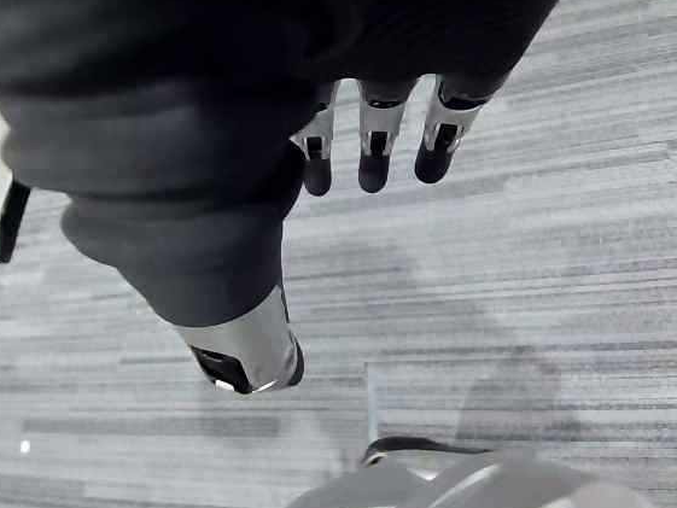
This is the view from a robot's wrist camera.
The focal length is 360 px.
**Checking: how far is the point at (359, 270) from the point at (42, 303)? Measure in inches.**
26.8 inches

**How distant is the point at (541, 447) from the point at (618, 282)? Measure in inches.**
9.8 inches

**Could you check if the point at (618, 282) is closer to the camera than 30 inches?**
yes

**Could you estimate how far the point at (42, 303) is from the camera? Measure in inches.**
29.1 inches

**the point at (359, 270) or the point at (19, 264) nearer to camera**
the point at (359, 270)

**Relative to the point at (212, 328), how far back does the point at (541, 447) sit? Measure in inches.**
13.3 inches

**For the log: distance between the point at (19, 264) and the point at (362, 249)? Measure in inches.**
31.2 inches

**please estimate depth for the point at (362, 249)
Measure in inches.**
24.5 inches

